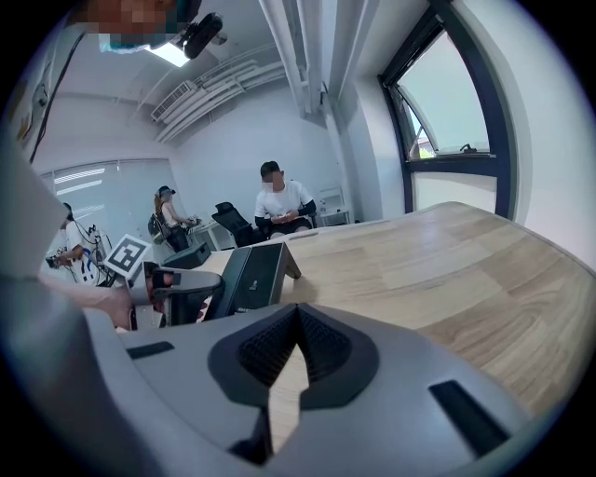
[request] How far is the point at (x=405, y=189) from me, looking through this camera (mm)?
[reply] 1083 millimetres
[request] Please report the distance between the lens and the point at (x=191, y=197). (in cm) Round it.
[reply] 250 centimetres
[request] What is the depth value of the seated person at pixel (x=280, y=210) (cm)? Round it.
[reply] 134 centimetres
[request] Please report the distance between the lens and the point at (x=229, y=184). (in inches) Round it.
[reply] 92 inches
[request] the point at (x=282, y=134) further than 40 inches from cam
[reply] yes
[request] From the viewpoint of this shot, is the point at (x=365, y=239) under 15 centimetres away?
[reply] no
